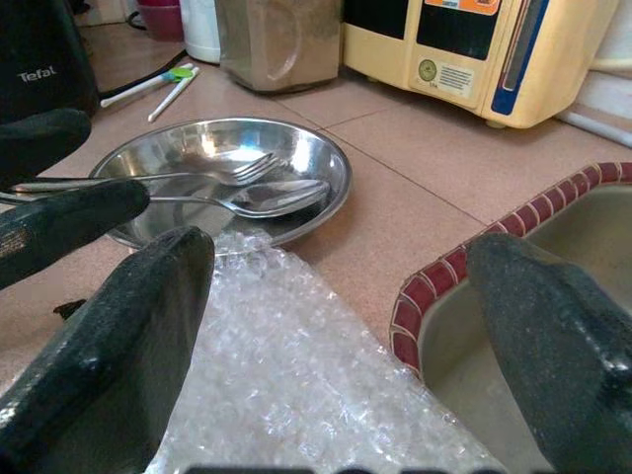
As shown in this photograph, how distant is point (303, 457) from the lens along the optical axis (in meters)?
0.111

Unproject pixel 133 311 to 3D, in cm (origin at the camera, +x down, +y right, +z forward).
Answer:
(1.2, -2.9, 6.3)

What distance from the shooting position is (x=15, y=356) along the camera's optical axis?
7.24 inches

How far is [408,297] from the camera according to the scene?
216 millimetres

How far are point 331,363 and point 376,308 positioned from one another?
0.281ft

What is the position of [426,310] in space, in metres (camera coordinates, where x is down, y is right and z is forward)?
(0.043, 0.063, 0.219)

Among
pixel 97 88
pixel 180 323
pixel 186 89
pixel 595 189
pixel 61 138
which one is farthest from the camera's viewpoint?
pixel 186 89

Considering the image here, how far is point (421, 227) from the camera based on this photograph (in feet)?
0.861

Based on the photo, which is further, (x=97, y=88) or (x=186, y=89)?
(x=186, y=89)

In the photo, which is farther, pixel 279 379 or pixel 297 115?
pixel 297 115

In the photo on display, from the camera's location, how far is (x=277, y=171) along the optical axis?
11.53 inches

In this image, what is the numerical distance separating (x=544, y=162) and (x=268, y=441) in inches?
12.73

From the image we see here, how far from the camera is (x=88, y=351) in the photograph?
0.056 m

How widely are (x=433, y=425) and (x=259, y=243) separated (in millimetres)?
96

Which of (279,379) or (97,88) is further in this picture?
(97,88)

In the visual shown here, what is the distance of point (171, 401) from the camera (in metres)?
0.073

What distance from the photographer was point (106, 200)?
6.10 inches

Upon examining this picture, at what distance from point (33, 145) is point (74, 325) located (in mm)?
158

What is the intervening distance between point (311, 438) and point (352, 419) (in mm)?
13

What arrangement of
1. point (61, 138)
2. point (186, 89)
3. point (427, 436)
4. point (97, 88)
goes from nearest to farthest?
point (427, 436), point (61, 138), point (97, 88), point (186, 89)

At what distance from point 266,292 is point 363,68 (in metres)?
0.351

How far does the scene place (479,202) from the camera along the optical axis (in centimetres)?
28.5

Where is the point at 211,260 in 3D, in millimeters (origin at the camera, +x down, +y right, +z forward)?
(7, -26, 103)
